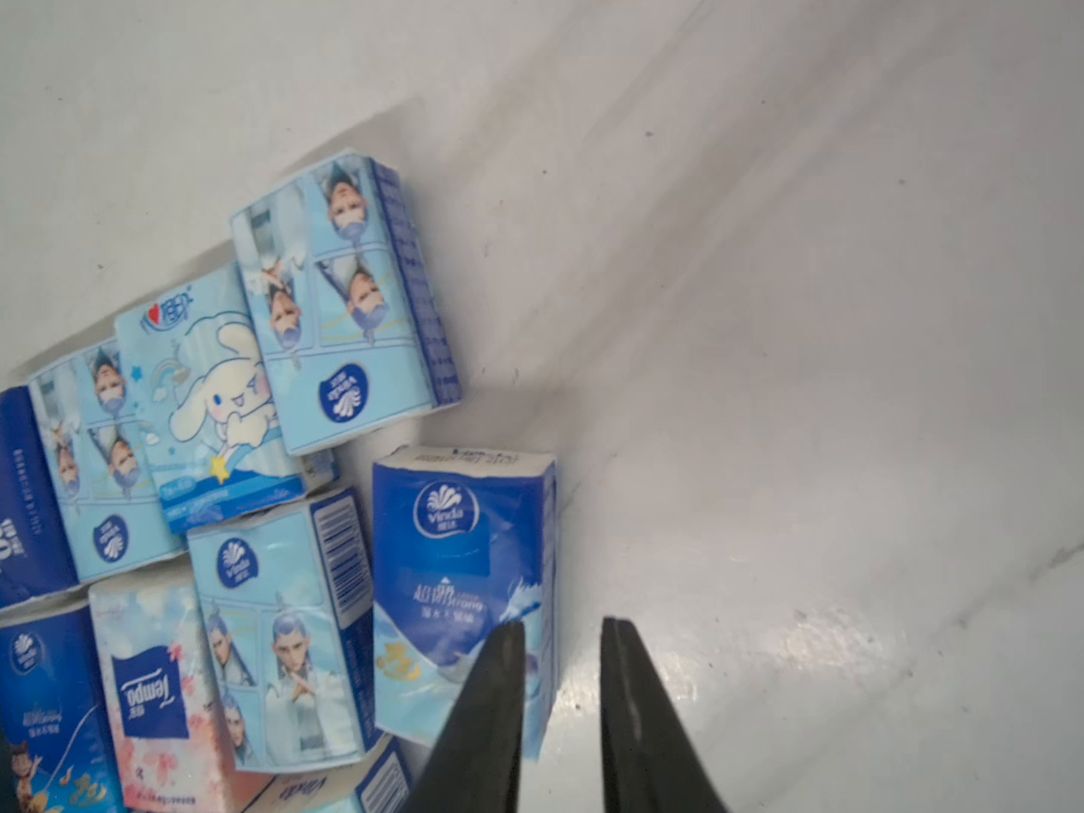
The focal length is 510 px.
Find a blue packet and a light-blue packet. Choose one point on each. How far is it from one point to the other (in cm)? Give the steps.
Blue packet: at (3, 485), depth ≈ 18.5 cm
Light-blue packet: at (223, 466), depth ≈ 15.9 cm
Offset in the image plane ≈ 9.9 cm
Depth offset = 18.5 - 15.9 = 2.6 cm
Total distance = √(offset in the image plane² + depth offset²) = √(9.9² + 2.6²) = 10.2 cm
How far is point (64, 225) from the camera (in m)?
0.22
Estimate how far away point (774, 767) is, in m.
0.14
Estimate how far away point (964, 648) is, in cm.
13.0
